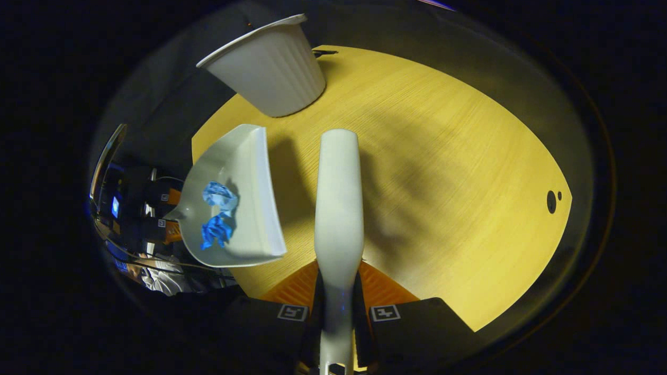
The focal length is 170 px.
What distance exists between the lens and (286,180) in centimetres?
22.1

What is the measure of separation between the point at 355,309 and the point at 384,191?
13.9 centimetres

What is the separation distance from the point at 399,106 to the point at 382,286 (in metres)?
0.233

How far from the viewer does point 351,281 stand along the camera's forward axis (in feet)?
0.321

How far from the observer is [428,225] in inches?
6.34

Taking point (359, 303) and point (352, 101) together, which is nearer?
point (359, 303)

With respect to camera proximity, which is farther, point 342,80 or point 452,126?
point 342,80

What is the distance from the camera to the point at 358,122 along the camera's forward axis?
0.671 ft

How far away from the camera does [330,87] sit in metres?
0.235

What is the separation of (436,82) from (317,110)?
0.206 meters

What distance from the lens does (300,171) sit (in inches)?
8.53

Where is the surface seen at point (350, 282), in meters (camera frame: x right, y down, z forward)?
(0.011, 0.073, 0.097)

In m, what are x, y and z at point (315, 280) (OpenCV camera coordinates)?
(-0.013, 0.073, 0.102)

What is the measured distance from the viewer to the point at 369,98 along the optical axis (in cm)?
20.7

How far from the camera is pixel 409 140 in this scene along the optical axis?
18.3 centimetres

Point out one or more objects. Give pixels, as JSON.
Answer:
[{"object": "dustpan", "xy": [245, 176]}, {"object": "desktop", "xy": [447, 182]}, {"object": "bin", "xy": [269, 71]}]

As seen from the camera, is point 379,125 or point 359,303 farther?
point 379,125

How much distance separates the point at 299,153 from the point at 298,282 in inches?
7.02
